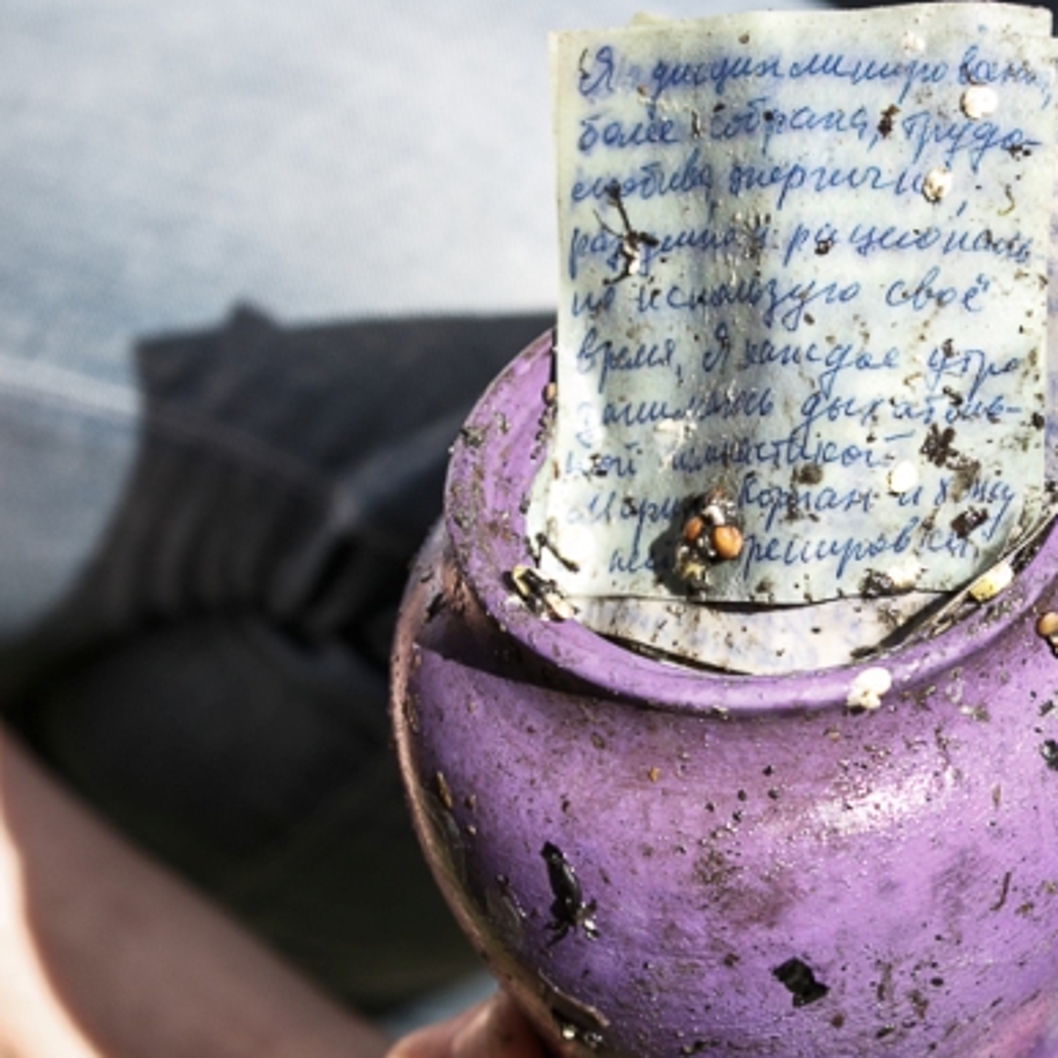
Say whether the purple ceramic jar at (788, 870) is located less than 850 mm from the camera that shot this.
Yes
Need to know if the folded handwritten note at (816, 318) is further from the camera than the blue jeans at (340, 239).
No
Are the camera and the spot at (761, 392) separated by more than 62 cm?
No
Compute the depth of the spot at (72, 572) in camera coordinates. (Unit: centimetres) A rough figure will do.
62 cm
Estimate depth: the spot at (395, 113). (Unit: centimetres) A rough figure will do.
62 cm
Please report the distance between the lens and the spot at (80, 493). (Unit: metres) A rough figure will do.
0.61 m
